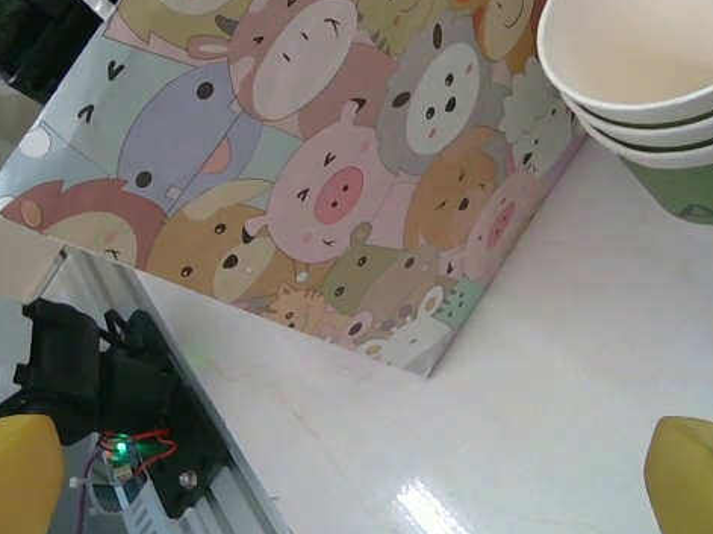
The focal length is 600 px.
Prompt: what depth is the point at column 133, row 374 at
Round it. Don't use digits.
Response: forty-seven centimetres

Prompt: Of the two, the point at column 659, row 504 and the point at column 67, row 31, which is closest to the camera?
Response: the point at column 659, row 504

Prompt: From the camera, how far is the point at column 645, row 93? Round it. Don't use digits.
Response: twenty-six centimetres

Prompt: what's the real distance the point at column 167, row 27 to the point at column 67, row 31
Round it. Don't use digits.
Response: three centimetres

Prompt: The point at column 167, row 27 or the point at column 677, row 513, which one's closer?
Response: the point at column 677, row 513

